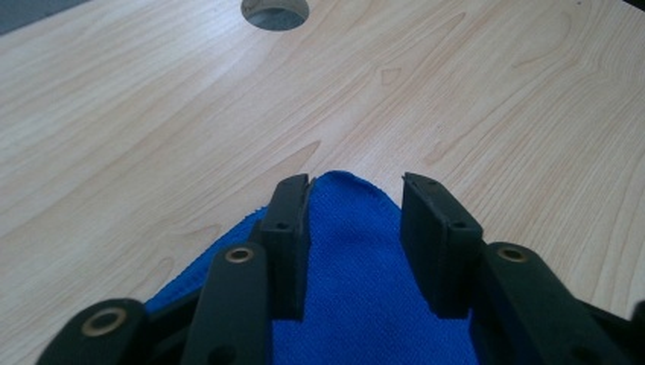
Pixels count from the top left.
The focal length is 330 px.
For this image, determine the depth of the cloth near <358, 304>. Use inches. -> 5.9 in
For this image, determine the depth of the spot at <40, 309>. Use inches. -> 5.4 in
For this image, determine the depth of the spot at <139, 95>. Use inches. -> 7.6 in
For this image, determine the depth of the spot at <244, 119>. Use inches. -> 7.6 in
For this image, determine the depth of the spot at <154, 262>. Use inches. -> 5.9 in
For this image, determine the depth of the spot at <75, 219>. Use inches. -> 6.1 in
